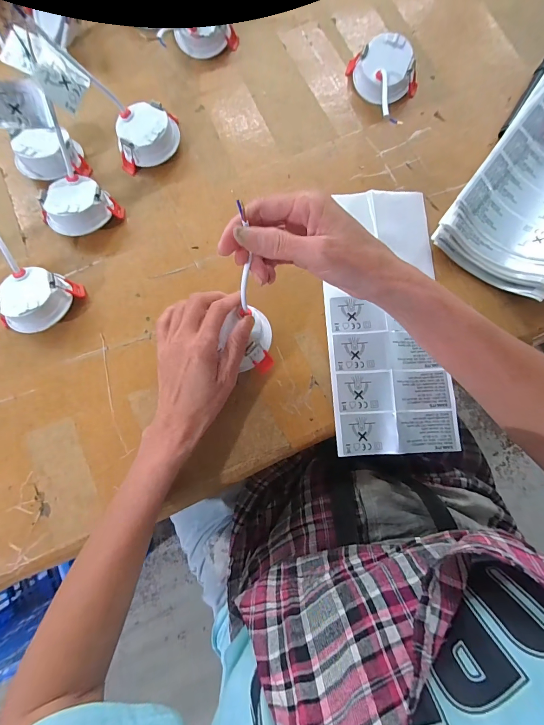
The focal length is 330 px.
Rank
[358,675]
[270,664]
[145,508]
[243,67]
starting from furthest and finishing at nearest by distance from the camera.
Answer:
[243,67]
[145,508]
[270,664]
[358,675]

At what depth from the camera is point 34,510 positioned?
32.7cm

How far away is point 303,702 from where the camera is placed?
0.585 ft

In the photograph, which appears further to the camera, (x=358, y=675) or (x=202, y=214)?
(x=202, y=214)

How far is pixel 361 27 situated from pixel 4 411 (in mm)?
639

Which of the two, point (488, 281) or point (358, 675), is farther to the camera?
point (488, 281)

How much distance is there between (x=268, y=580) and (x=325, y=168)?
1.461 ft

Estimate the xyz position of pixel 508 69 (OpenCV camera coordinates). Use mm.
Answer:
(307, -381, 434)

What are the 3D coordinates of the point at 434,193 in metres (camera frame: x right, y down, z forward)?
(0.193, -0.201, 0.397)

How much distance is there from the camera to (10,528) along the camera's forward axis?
12.66 inches

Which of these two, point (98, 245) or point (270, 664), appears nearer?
point (270, 664)

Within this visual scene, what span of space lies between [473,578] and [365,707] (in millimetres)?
103

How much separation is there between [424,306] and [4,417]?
1.352 feet

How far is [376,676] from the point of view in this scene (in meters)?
0.18

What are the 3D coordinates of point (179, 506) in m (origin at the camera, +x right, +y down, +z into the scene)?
(-0.093, 0.144, 0.333)

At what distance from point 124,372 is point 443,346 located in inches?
12.15

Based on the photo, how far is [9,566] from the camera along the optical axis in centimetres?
31.8

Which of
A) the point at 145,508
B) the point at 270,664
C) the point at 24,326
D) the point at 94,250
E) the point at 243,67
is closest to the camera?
the point at 270,664

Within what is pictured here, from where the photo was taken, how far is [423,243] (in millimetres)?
383

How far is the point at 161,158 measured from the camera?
0.39 m

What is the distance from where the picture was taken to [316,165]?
15.80 inches

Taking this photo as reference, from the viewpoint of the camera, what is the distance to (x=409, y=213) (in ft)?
1.29

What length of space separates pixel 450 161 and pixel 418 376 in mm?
275
